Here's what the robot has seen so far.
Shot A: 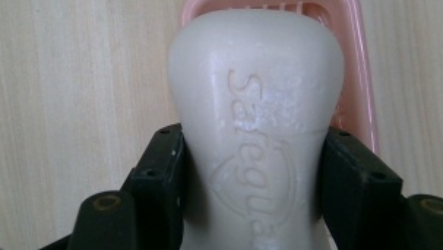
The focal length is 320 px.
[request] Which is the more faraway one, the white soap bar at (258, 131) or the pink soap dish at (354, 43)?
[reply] The pink soap dish
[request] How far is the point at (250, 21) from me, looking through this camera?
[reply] 7.4cm
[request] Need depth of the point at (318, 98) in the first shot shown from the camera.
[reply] 7.2cm
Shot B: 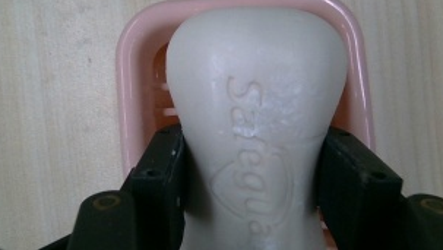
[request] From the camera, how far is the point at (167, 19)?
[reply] 11.0cm
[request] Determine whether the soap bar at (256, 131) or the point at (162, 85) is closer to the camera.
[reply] The soap bar at (256, 131)
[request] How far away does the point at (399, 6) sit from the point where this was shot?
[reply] 14.1cm
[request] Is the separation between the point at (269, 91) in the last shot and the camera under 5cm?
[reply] No
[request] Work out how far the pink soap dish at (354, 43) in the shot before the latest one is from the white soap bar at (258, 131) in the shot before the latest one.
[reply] 10.3cm
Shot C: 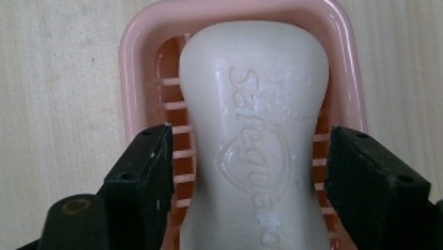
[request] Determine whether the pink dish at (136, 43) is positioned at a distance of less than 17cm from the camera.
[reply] Yes
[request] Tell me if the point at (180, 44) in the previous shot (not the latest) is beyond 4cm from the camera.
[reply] Yes
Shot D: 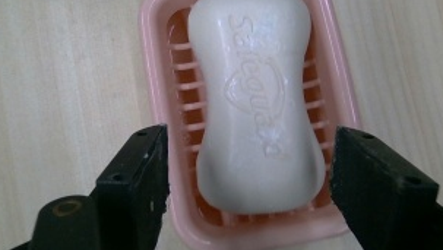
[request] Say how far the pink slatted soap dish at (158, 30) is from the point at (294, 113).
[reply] 7.1cm
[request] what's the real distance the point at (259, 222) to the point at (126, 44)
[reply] 11.3cm
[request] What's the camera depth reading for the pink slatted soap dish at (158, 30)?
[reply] 14.2cm
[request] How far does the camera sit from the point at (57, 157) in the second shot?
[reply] 13.8cm
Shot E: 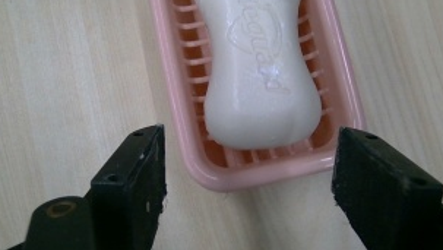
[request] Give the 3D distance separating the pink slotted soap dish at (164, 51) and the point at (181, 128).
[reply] 3.7cm
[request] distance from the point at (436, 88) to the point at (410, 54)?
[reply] 2.4cm
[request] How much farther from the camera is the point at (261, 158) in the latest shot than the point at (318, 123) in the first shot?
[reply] 7.6cm
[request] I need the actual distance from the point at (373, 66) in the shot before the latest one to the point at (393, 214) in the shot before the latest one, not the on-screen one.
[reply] 12.0cm
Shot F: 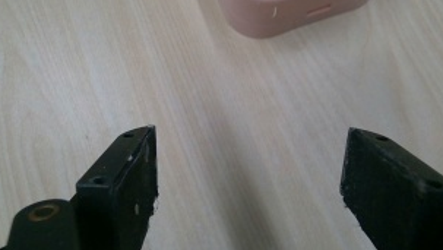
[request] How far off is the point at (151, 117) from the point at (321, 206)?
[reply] 9.6cm
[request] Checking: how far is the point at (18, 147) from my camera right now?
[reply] 16.1cm
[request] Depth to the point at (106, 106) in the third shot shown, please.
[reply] 14.4cm
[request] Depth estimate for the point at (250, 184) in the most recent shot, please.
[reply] 15.8cm
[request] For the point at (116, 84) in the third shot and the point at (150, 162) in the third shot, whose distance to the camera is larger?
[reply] The point at (116, 84) in the third shot
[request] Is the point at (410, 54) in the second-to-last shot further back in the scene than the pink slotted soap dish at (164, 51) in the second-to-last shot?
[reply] Yes
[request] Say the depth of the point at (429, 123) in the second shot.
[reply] 14.2cm
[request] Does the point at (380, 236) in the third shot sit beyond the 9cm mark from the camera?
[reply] No
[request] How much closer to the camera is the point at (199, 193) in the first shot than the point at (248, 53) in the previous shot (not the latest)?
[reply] 5.6cm
